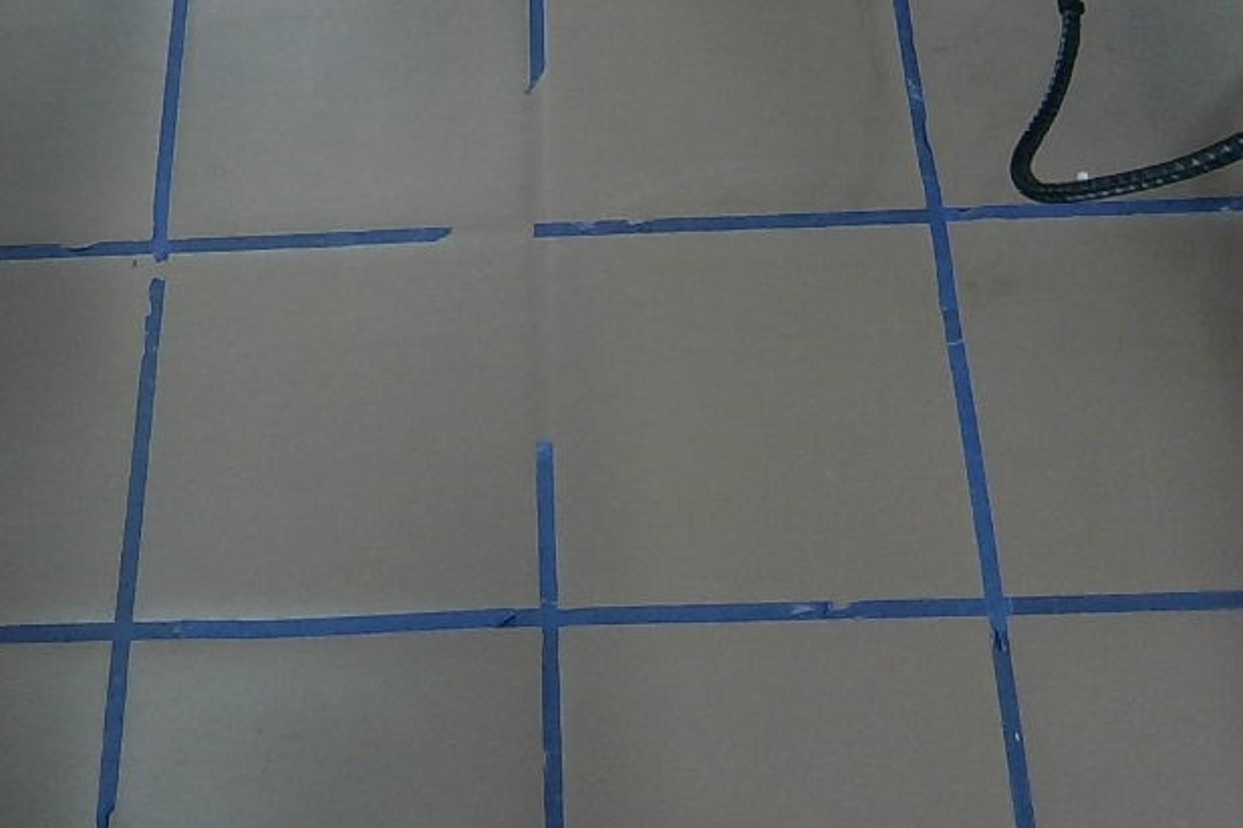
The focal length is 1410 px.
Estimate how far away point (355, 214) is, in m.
0.90
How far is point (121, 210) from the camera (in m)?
0.91
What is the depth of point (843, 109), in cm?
90.6
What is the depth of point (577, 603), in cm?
79.0
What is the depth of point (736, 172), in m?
0.90
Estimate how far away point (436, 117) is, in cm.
91.9
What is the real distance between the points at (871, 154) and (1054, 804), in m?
0.39
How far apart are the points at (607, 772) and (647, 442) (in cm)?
18.5
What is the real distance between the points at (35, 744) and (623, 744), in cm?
32.2
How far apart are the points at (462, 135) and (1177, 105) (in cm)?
45.7
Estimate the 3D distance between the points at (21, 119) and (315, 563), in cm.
36.9
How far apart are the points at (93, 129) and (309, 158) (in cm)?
14.9
